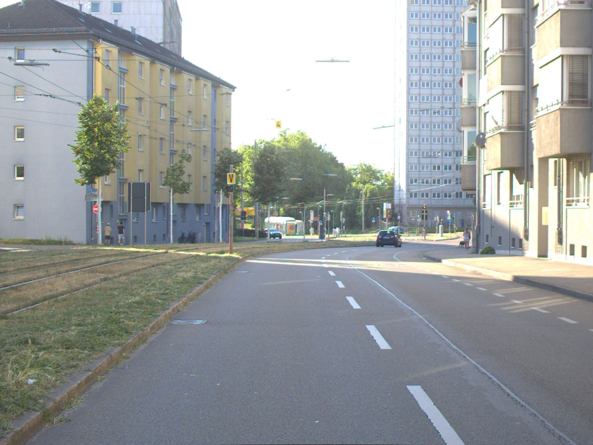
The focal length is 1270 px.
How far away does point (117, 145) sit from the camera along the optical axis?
6078cm

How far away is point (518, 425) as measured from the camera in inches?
360

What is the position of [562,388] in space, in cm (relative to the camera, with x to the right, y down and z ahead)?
(233, 145, 1113)

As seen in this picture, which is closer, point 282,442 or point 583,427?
point 282,442

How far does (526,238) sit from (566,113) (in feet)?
40.4

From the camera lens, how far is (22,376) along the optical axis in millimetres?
10840

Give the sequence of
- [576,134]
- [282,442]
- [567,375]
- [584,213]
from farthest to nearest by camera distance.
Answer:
[584,213] > [576,134] > [567,375] > [282,442]

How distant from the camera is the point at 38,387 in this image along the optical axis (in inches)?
391

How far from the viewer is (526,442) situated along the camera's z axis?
852 cm

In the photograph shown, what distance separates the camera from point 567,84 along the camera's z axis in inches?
1409

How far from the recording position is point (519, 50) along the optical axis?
4533 cm

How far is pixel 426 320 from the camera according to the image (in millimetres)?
18493

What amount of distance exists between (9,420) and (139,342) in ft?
17.8

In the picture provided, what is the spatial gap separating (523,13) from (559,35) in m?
8.76

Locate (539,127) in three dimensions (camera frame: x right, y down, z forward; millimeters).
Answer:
(8559, -3305, 44552)

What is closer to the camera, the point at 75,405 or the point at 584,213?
the point at 75,405

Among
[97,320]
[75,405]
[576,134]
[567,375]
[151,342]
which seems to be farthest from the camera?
[576,134]

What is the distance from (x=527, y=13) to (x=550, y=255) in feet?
29.0

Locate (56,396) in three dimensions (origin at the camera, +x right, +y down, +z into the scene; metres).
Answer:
(-1.85, 1.33, 9.81)

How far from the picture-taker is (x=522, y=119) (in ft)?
149

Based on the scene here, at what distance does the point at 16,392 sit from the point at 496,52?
48.0m

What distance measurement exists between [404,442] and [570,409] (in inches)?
81.0

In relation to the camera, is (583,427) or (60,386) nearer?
(583,427)
